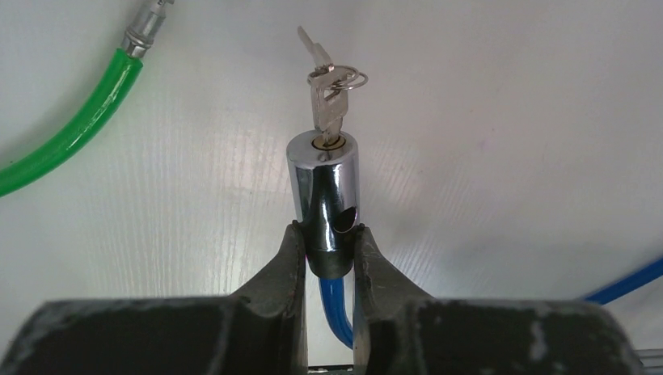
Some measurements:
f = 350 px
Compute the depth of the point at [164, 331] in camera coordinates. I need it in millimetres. 33 mm
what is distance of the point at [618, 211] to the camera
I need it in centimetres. 30.2 cm
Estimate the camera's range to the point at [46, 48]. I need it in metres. 0.159 m
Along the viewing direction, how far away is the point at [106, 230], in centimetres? 21.7 cm
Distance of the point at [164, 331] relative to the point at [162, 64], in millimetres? 171 mm
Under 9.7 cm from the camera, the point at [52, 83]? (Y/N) N
